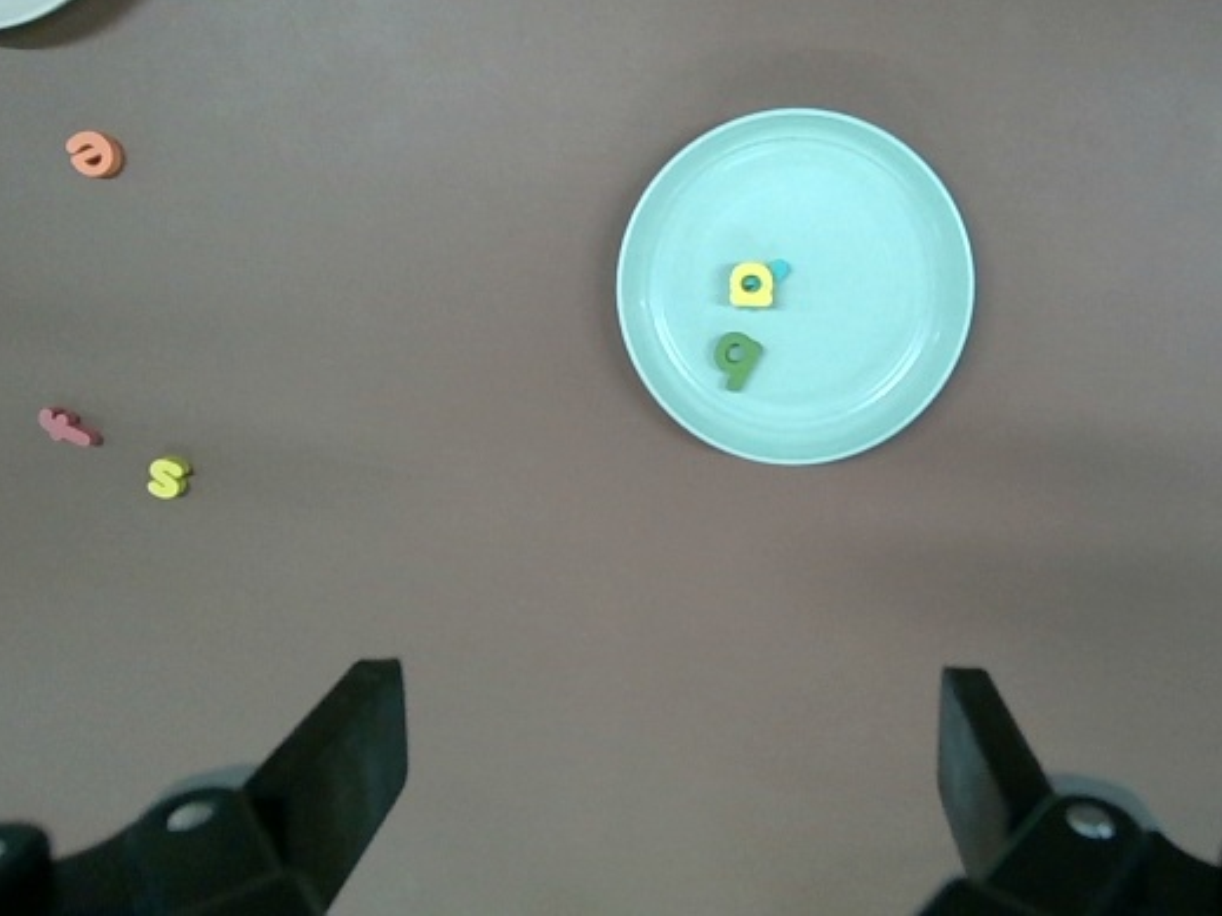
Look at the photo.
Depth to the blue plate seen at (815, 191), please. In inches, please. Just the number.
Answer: 20.3
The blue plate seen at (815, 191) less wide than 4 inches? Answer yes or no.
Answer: No.
